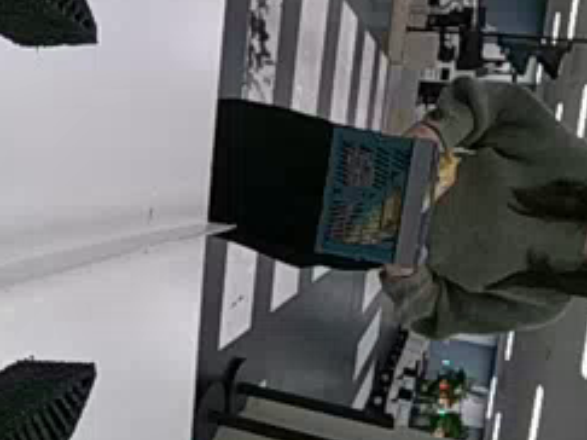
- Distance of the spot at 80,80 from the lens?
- 46 centimeters
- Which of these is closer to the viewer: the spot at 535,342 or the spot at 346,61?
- the spot at 346,61
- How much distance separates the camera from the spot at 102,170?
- 51 centimeters
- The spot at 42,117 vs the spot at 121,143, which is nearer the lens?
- the spot at 42,117
